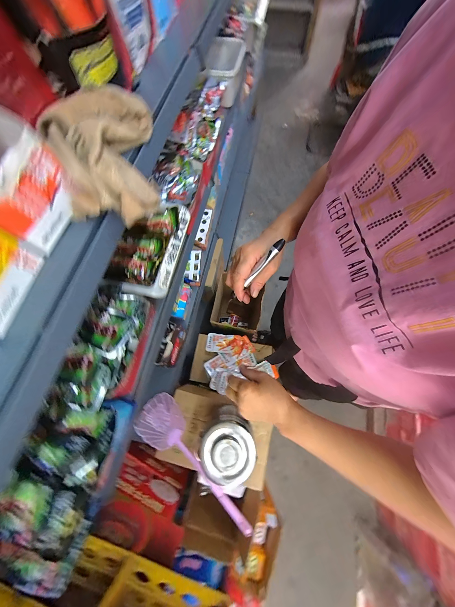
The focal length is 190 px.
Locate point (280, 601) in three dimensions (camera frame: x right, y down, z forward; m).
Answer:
(0.226, 1.280, 0.825)

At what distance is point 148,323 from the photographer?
1.526ft

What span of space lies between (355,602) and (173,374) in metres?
1.287

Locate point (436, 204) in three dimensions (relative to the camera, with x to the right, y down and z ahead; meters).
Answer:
(0.157, -0.074, 0.144)

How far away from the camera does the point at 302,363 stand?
37.2 centimetres

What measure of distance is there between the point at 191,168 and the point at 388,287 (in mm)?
613

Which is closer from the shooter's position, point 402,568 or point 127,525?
point 127,525

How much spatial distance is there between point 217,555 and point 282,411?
2.356 ft

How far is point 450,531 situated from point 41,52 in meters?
0.660

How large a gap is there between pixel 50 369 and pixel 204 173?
633 millimetres

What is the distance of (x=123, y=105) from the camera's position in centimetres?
27.1

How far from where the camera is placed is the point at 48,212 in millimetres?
214

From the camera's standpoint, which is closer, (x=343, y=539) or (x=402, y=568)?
(x=402, y=568)

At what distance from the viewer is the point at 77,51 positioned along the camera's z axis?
0.761 feet

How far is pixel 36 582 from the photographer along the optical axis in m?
0.254

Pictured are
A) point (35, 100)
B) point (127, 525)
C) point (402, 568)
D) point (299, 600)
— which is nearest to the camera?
point (35, 100)

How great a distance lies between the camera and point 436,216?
0.144 meters

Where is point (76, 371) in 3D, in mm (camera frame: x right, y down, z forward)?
(-250, 112, 318)

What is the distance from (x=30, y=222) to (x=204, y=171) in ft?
1.758

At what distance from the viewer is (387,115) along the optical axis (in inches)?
6.72

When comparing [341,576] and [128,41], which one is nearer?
[128,41]

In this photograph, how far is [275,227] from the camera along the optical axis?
31.9 centimetres

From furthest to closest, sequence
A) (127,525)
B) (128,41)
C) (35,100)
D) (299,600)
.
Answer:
(299,600) > (127,525) > (128,41) > (35,100)
